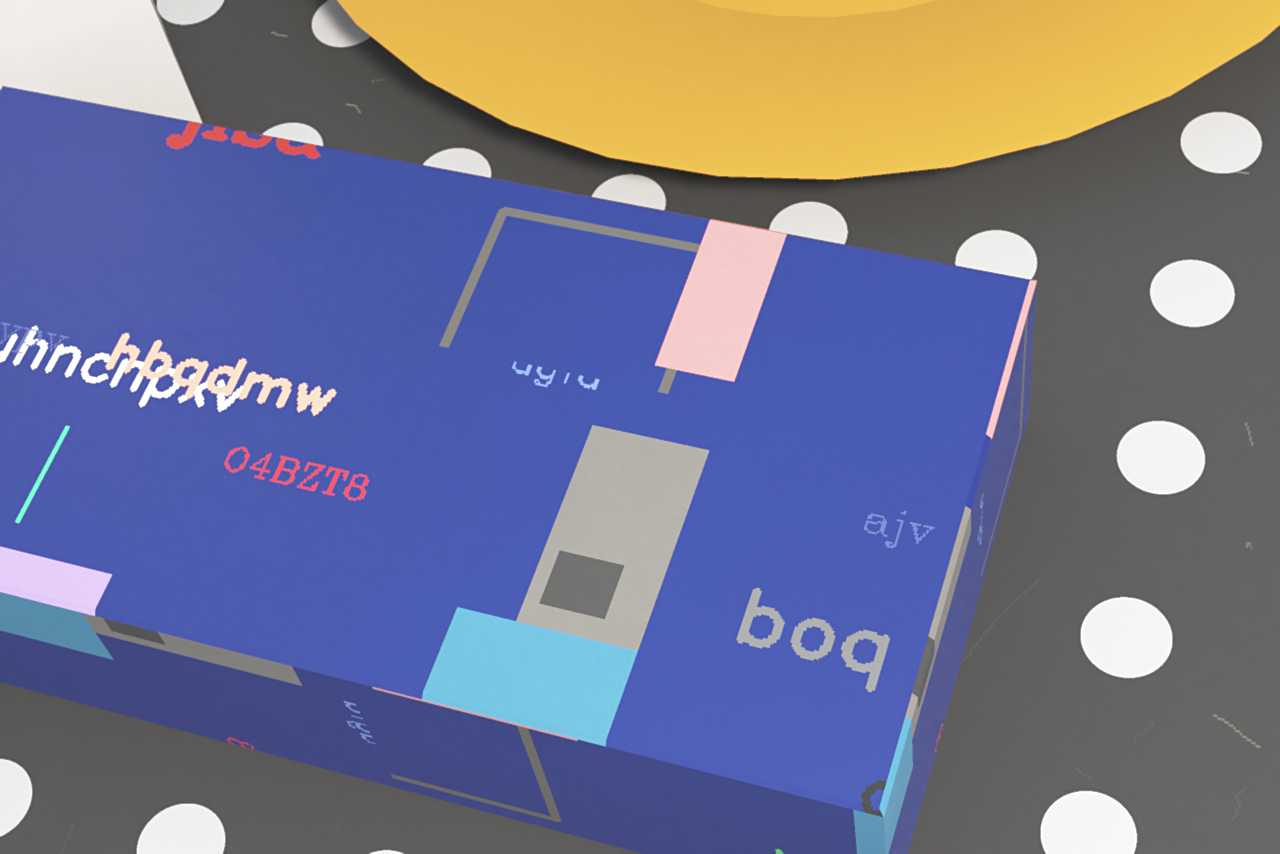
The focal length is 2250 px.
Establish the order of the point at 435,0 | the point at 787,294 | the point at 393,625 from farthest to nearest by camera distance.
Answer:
the point at 435,0 > the point at 787,294 > the point at 393,625

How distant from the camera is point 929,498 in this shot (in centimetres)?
31.3

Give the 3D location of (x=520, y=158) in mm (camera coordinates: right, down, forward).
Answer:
(-22, -48, 405)

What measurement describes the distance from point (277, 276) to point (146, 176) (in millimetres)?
32

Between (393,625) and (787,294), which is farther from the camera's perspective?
(787,294)

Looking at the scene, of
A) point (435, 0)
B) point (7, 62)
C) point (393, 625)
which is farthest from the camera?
point (435, 0)

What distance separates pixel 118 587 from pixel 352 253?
0.064 m

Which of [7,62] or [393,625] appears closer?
[393,625]

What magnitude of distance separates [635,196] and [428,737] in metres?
0.120

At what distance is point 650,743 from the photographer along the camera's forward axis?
298 millimetres

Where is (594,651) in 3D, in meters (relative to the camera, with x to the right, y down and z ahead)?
(-0.006, 0.031, 0.306)

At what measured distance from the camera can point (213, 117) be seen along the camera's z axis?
419mm

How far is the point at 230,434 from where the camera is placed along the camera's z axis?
332mm

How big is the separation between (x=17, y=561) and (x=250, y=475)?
35mm

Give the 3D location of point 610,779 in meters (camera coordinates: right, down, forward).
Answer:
(-0.004, 0.048, 0.309)

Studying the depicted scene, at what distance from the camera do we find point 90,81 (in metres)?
0.392

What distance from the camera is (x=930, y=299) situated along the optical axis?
1.086 ft

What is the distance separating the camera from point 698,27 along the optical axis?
408 millimetres

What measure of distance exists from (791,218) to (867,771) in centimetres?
12.8

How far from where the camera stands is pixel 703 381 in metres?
0.328

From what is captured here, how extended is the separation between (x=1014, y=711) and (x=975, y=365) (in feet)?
0.175

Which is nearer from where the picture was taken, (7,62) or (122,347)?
(122,347)

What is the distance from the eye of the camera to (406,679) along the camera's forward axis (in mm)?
307
